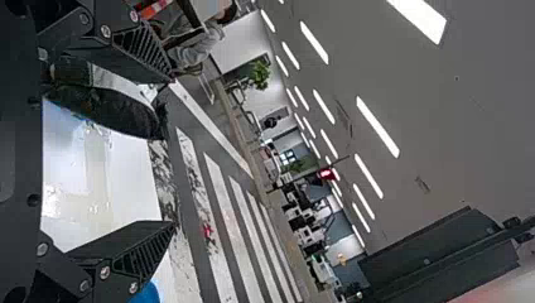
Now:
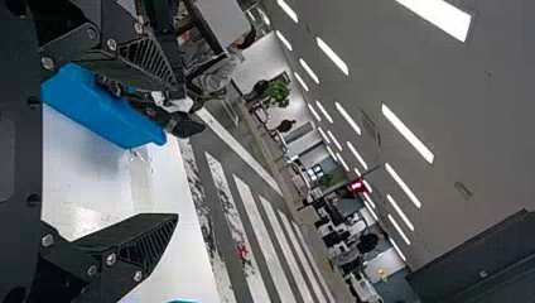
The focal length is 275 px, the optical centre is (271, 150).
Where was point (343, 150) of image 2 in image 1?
[317, 138]
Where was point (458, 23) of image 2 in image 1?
[434, 25]
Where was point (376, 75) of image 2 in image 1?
[354, 67]
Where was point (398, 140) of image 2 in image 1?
[368, 133]
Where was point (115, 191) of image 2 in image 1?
[66, 163]
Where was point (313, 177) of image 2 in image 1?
[285, 162]
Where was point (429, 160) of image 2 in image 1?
[395, 155]
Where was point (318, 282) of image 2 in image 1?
[280, 263]
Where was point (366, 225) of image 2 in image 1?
[331, 211]
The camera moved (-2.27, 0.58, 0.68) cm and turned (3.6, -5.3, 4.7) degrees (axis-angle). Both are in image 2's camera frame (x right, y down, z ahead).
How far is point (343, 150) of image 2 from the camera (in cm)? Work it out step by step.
Match in image 1: (317, 138)
Lens distortion: small
With the camera's turn undone = (317, 138) rotated by (-3.6, 5.3, -4.7) degrees = (343, 150)
Disparity in x = 343 − 343 = 0 px, too small to triangulate
Depth ≈ 770.7 cm
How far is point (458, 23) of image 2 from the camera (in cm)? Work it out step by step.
Match in image 1: (434, 25)
Lens distortion: small
With the camera's turn undone = (434, 25) rotated by (-3.6, 5.3, -4.7) degrees = (454, 24)
Disparity in x = 454 − 458 = -4 px, too small to triangulate
Depth ≈ 219.7 cm
